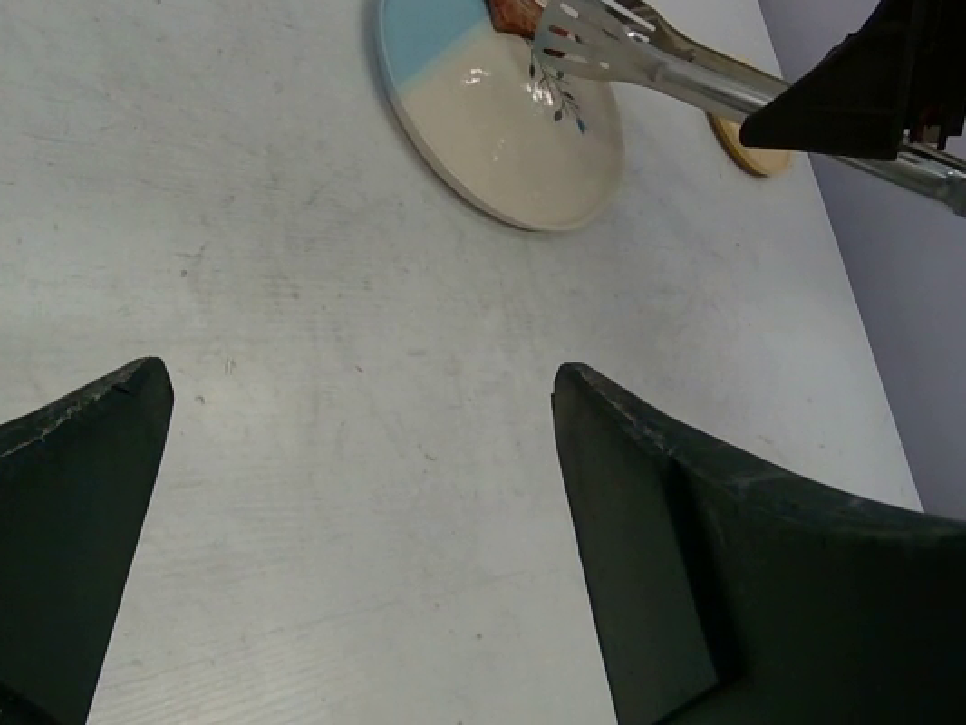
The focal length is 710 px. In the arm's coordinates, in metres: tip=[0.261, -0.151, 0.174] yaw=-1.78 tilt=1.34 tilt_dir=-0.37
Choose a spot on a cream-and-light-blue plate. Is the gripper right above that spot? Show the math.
Cream-and-light-blue plate: pixel (524, 140)
Spot straight below the gripper: (128, 476)
Offset right in the image: about 0.213 m
Offset up in the image: about 0.230 m
Image right, in the arm's axes = (cos(yaw), sin(yaw)) = (cos(-1.78), sin(-1.78)) = (-0.208, -0.978)
Image up, in the arm's axes = (-sin(yaw), cos(yaw)) = (0.978, -0.208)
Move = offset right * image right + offset up * image up = 0.213 * (-0.208, -0.978) + 0.230 * (0.978, -0.208) = (0.181, -0.256) m
Goal = tip + move = (0.261, -0.151) + (0.181, -0.256) = (0.442, -0.407) m
Distance to move = sqrt(0.181^2 + (-0.256)^2) = 0.314 m
Lined up (within 0.02 m)? 0.314 >= 0.02, so no
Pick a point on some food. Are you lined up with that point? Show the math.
Food: pixel (515, 13)
Spot straight below the gripper: (128, 476)
Offset right in the image: about 0.200 m
Offset up in the image: about 0.320 m
Image right, in the arm's axes = (cos(yaw), sin(yaw)) = (cos(-1.78), sin(-1.78)) = (-0.208, -0.978)
Image up, in the arm's axes = (-sin(yaw), cos(yaw)) = (0.978, -0.208)
Move = offset right * image right + offset up * image up = 0.200 * (-0.208, -0.978) + 0.320 * (0.978, -0.208) = (0.271, -0.262) m
Goal = tip + move = (0.261, -0.151) + (0.271, -0.262) = (0.532, -0.413) m
Distance to move = sqrt(0.271^2 + (-0.262)^2) = 0.377 m
Lined up (within 0.02 m)? 0.377 >= 0.02, so no
